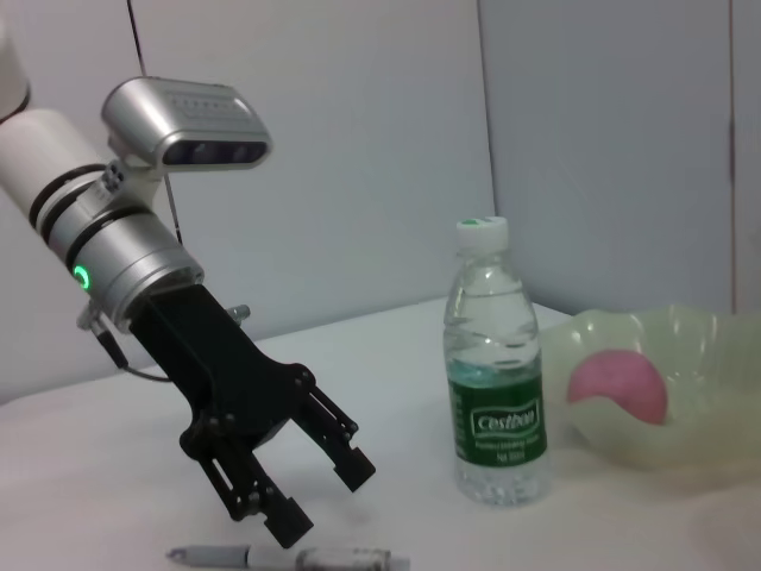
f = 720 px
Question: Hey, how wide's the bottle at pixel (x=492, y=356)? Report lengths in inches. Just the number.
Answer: 2.3

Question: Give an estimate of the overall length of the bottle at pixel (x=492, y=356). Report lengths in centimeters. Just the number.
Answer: 17.8

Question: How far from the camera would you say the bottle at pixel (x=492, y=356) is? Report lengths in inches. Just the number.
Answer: 16.7

